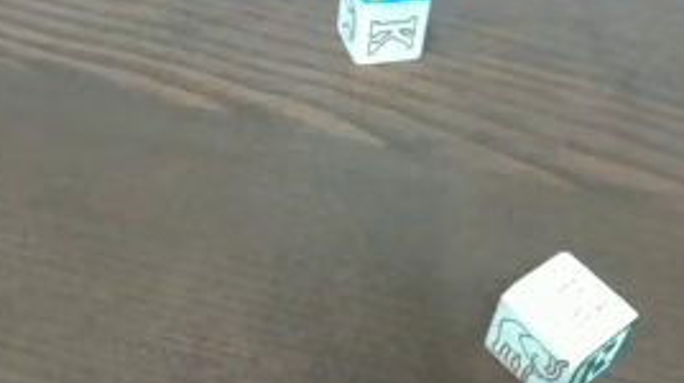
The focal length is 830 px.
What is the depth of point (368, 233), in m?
0.285
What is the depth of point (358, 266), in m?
0.275
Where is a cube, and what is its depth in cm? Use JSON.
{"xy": [560, 328], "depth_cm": 23.5}
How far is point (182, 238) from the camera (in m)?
0.271
